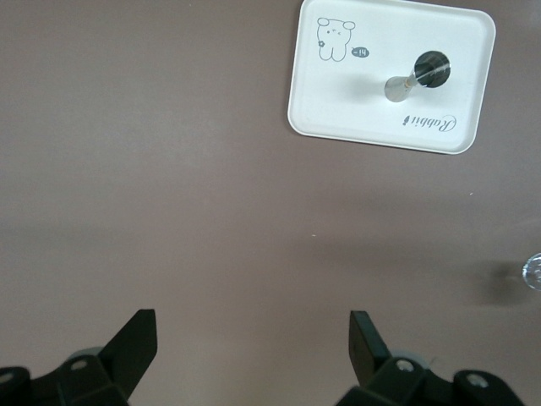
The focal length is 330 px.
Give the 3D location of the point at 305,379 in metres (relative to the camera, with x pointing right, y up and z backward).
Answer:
(0.059, -0.313, -0.592)

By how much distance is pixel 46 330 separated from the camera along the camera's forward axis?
0.576 meters

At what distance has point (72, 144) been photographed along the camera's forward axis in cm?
53.5

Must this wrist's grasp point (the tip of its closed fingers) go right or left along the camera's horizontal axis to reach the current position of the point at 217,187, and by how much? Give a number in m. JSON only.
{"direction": "left", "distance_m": 0.082}

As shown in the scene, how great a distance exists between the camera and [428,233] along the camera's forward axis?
0.559 m

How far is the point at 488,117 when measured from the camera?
0.534 metres

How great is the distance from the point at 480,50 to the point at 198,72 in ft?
1.482

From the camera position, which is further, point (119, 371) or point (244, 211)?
point (244, 211)

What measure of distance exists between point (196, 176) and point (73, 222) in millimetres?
226

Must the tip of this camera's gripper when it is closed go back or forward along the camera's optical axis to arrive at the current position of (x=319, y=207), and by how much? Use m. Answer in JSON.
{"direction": "forward", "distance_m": 0.387}

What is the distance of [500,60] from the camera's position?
52.2cm

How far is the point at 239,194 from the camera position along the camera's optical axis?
548 mm

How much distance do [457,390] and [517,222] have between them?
23.28 inches

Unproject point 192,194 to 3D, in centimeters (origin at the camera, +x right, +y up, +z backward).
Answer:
(-13.5, 2.1, -54.7)

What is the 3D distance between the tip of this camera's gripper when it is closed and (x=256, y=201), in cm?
39.2

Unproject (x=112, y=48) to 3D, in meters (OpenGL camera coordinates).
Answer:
(-0.256, 0.251, -0.516)

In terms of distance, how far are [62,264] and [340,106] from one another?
54.1cm

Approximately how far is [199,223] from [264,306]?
7.22 inches

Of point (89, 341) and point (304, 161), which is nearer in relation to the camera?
point (304, 161)

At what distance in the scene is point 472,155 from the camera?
542 mm

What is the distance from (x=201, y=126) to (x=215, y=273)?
0.815 feet

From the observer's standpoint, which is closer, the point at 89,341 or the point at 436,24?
the point at 436,24

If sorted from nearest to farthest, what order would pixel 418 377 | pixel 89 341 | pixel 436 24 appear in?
pixel 418 377
pixel 436 24
pixel 89 341

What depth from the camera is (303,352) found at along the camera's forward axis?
1.920ft

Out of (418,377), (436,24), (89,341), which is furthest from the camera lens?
(89,341)

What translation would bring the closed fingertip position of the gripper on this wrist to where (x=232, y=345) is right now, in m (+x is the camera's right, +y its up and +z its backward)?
(-0.063, -0.185, -0.418)

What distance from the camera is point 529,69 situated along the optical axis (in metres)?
0.525
